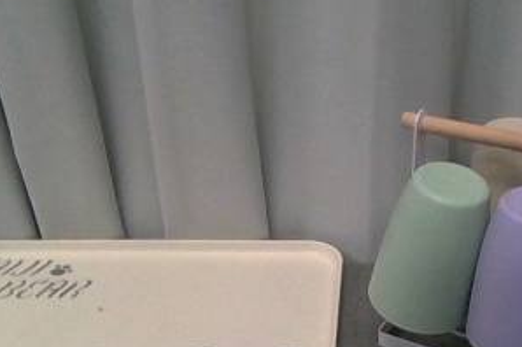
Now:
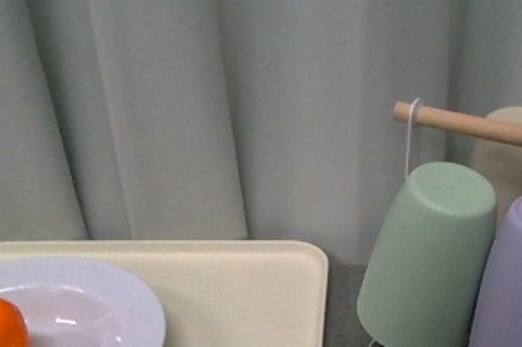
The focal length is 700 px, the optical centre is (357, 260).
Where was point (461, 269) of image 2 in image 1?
[459, 253]
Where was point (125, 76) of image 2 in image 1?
[164, 89]
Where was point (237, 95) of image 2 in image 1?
[262, 107]
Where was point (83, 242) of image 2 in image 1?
[121, 241]
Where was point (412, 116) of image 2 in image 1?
[417, 125]
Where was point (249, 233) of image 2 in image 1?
[271, 233]
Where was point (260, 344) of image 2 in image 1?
[281, 328]
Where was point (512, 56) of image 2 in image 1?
[507, 73]
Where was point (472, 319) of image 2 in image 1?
[469, 300]
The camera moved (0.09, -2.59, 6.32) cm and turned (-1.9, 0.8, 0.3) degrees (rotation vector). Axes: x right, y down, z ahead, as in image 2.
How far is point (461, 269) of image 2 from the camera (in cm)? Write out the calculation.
In image 1: (459, 253)
Lens distortion: small
Corrected for the turn = (459, 253) rotated by (1.9, -0.8, -0.3) degrees = (449, 229)
Disparity in y = 229 - 269 = -40 px
Pixels from centre = 229 - 260 = -31 px
Depth = (focal length · move down - pixels from centre · move ahead) / disparity = (700 · (-2.59) - (-31) · 6.32) / (-40) = (-1813 - (-195.92)) / (-40) = -1617.08 / (-40) = 40.4 cm
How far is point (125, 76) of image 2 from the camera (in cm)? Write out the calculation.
In image 1: (164, 89)
Lens distortion: small
Corrected for the turn = (164, 89) rotated by (1.9, -0.8, -0.3) degrees = (151, 65)
Disparity in x = 151 - 125 = 26 px
Pixels from centre = 151 - 357 = -206 px
Depth = (focal length · move right - pixels from centre · move ahead) / disparity = (700 · 0.09 - (-206) · 6.32) / 26 = (63 - (-1301.92)) / 26 = 1364.92 / 26 = 52.5 cm
